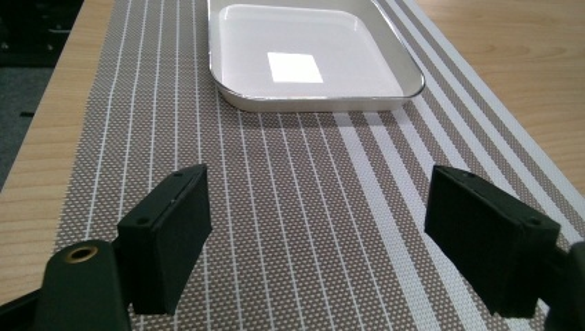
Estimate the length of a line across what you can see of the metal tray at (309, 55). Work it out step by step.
Real size: about 15.4 cm
Edge pixels: (210, 55), (409, 55)
Size in the image = 409 - 210 = 199 px
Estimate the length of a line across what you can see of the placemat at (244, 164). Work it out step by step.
Real size: about 30.1 cm
Edge pixels: (75, 164), (552, 164)
Size in the image = 552 - 75 = 477 px
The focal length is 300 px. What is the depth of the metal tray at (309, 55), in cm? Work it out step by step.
Distance = focal length * real size / size in the image = 300 * 15.4 / 199 = 23.2 cm
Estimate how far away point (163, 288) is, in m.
0.066
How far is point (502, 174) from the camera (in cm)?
19.7
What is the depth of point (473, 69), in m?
0.269
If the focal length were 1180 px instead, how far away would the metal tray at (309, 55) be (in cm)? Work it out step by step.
Distance = focal length * real size / size in the image = 1180 * 15.4 / 199 = 91.3 cm
